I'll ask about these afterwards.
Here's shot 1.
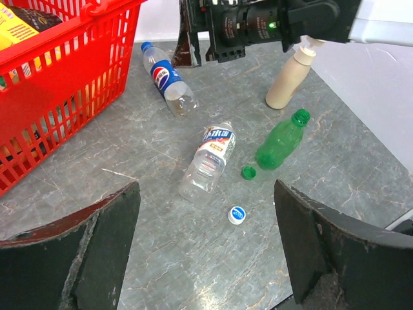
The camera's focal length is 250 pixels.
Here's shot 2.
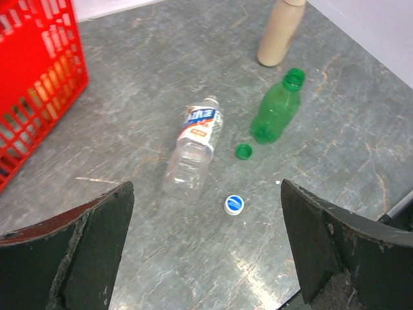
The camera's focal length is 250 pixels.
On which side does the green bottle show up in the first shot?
Right.
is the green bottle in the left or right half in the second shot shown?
Right.
